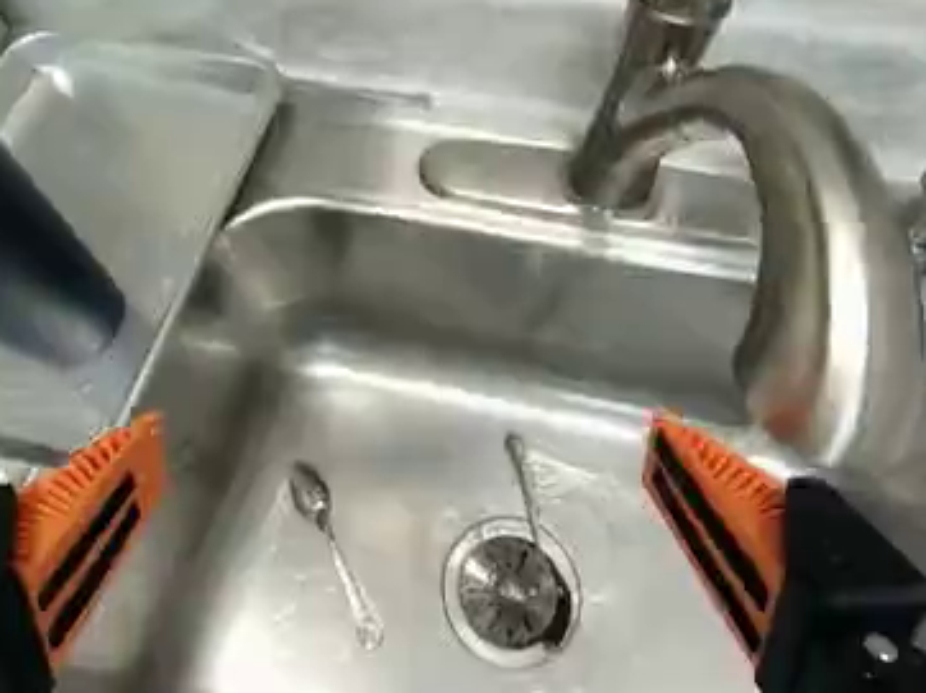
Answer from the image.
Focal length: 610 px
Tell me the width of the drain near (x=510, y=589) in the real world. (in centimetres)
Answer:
Roughly 10.9 cm
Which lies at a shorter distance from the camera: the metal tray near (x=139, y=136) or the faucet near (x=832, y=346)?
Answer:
The faucet
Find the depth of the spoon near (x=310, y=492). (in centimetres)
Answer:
Roughly 54.1 cm
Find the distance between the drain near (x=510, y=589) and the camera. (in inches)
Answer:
Roughly 20.0 in
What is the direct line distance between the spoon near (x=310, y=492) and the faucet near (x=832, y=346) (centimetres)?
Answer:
Roughly 44.9 cm
